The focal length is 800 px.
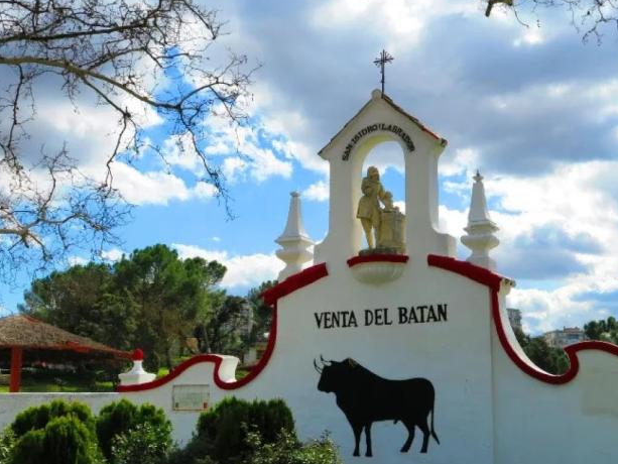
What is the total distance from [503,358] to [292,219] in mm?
4081

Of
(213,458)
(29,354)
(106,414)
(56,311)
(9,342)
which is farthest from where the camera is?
(56,311)

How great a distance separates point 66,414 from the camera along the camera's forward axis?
9.41 meters

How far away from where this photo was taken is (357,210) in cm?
1162

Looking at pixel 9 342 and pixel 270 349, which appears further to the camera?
pixel 9 342

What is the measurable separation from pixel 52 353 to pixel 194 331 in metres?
17.3

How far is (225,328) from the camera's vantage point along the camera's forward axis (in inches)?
2151

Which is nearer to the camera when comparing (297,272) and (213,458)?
(213,458)

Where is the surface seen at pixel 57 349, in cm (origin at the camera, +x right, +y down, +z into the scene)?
(-668, 314, 2219)

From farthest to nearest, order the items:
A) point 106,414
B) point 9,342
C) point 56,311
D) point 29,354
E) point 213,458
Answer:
1. point 56,311
2. point 29,354
3. point 9,342
4. point 106,414
5. point 213,458

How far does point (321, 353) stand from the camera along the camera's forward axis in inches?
451

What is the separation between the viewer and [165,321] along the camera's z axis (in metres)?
44.6

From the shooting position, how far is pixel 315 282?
11672mm

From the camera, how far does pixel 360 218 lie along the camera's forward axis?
37.6 feet

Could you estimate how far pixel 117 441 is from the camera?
31.2ft

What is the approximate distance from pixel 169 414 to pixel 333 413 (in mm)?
2709

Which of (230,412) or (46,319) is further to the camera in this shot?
(46,319)

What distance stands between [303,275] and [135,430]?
332cm

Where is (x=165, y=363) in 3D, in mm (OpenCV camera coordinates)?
(-8295, 7684, 47787)

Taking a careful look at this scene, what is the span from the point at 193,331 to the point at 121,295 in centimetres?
512

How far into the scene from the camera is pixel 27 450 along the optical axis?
8458 mm

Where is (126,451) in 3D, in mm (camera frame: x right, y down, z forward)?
(-1996, 2416, 9061)

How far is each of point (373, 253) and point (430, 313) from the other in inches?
45.5
